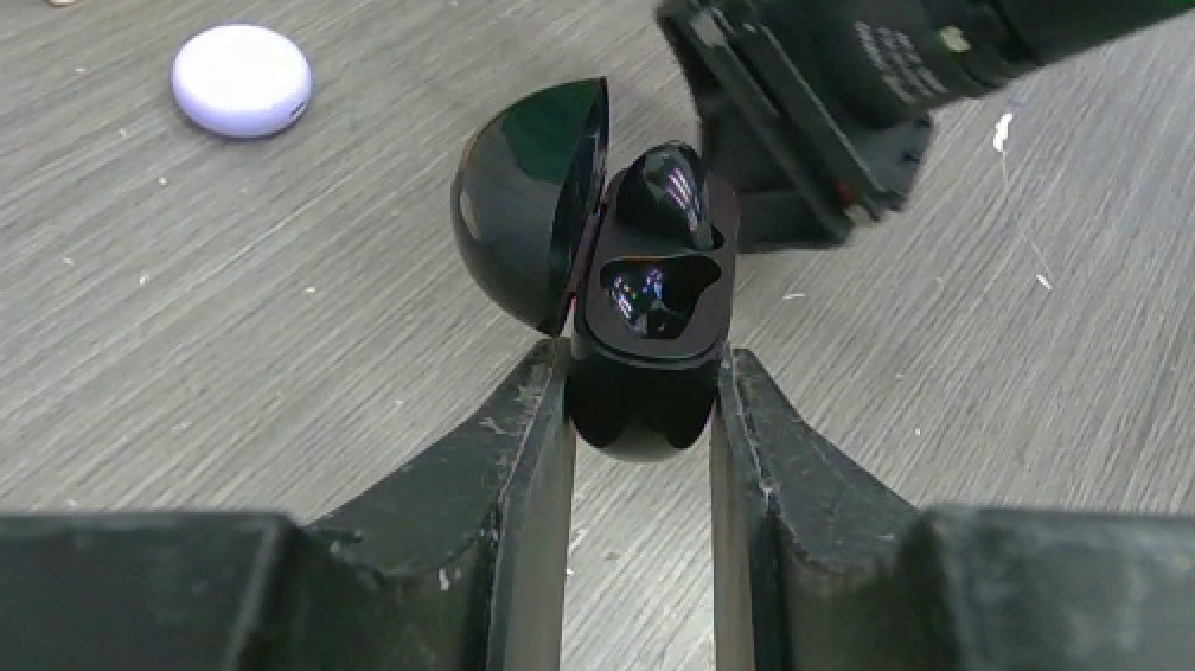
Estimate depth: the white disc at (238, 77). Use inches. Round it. Maybe 14 in.
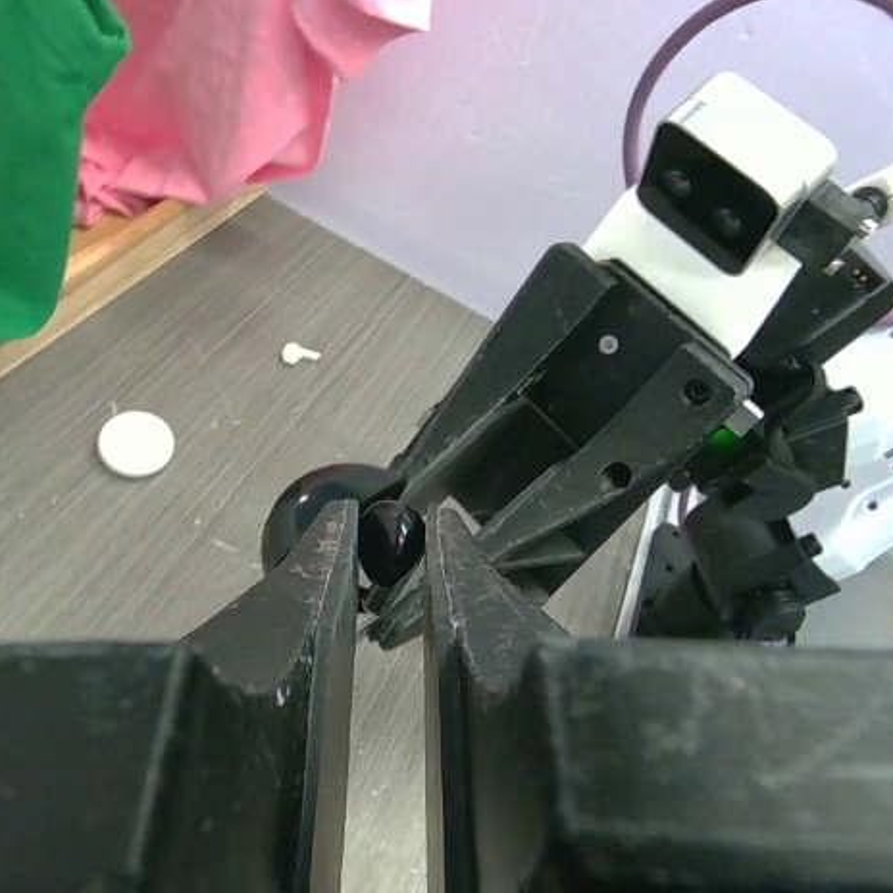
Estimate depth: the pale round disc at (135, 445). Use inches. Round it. Maybe 20 in.
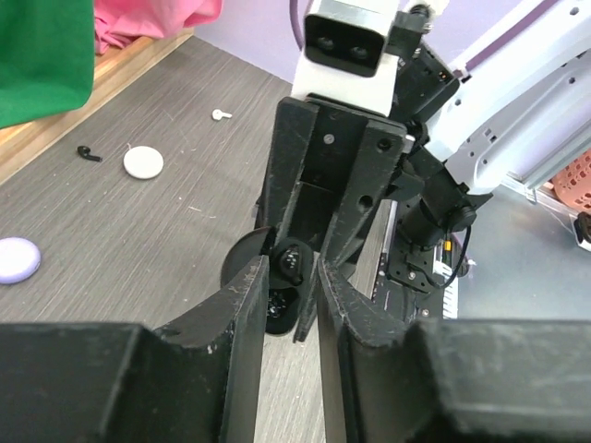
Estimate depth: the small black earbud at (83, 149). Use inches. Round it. Maybe 18 in.
